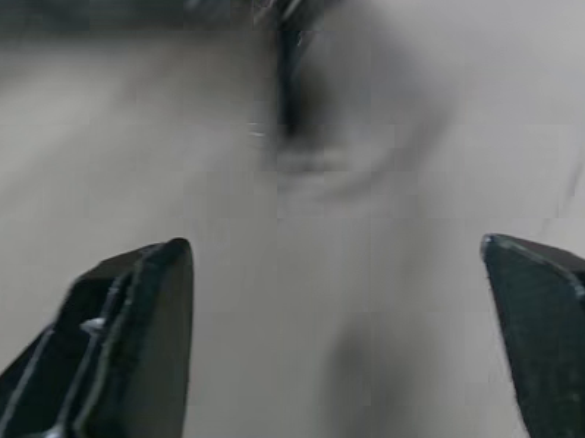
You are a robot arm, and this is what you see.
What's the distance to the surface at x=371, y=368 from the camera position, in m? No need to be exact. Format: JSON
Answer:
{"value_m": 0.14}
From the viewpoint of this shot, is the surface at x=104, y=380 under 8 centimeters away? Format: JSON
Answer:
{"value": true}
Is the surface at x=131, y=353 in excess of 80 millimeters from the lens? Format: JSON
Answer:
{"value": false}
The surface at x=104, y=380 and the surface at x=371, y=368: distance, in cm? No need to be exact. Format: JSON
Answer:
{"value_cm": 9}
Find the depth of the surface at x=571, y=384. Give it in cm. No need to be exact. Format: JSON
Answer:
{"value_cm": 7}
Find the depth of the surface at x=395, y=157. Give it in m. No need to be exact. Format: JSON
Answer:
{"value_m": 0.19}
